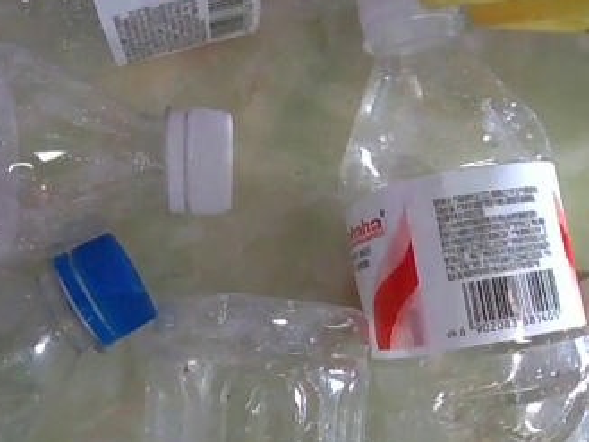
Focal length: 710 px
Q: Do you know how wide the red-and-white label is?
A: Approx. 6.2cm.
Q: Give me the depth of the red-and-white label.
A: Approx. 19.4cm.
